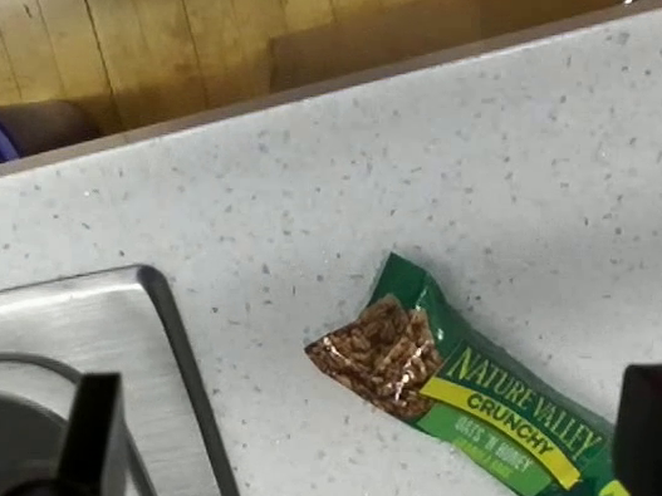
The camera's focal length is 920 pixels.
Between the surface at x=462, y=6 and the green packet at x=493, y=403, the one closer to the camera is the green packet at x=493, y=403.
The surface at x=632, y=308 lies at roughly 34.7 cm from the camera.
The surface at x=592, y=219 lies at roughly 33.6 cm from the camera.
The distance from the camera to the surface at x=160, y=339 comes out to 33.3 cm.
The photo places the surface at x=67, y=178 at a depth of 31.7 cm.
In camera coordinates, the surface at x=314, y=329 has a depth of 34.0 cm.
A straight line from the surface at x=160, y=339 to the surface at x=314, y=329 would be 5.7 cm long.
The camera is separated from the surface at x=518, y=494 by 33.9 cm.
